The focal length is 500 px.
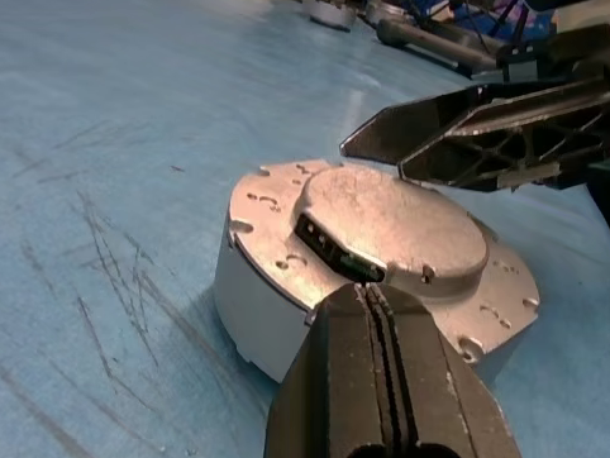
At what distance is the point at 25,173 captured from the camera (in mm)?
181

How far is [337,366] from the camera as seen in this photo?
0.07 metres

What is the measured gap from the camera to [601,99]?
0.511ft

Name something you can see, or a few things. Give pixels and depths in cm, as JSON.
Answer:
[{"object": "lid", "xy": [391, 223], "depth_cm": 13.0}]

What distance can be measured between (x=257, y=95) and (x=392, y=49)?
1.391 ft

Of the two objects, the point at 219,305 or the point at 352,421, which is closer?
the point at 352,421

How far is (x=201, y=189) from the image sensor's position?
0.21 m

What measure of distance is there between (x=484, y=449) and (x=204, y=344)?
3.54 inches

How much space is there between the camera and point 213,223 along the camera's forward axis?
0.19 metres

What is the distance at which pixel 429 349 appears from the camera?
0.07m

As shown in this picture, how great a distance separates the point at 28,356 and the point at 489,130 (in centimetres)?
13.6

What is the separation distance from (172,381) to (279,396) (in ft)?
0.19

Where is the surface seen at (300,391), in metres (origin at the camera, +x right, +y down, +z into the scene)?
(-0.001, 0.022, 0.067)

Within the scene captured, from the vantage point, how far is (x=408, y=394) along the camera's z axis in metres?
0.06

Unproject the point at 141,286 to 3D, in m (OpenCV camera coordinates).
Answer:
(-0.047, 0.017, 0.146)

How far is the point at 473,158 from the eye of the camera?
0.502 ft

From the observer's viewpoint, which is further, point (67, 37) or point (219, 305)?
point (67, 37)
